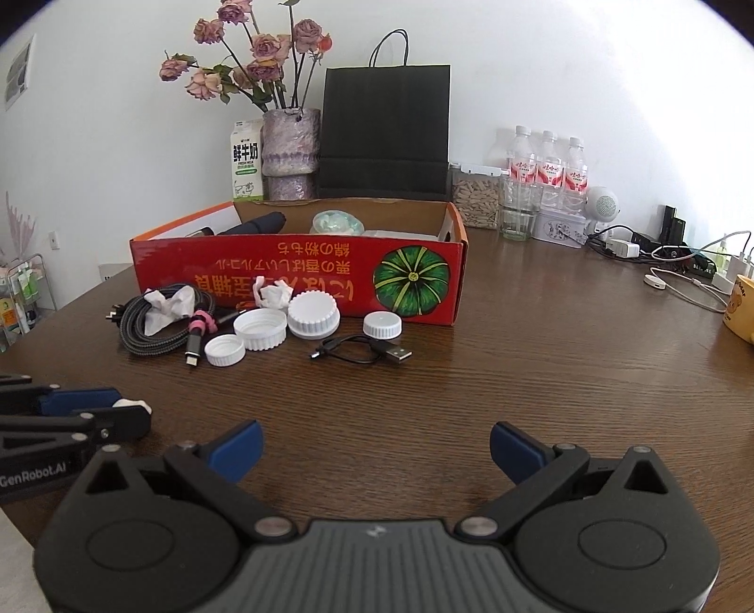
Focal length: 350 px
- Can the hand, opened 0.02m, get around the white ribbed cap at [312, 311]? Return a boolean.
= False
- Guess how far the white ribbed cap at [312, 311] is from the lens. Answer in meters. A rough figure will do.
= 0.26
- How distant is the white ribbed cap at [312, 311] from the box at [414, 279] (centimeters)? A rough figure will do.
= 8
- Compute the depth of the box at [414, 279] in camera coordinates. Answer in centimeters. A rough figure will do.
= 27
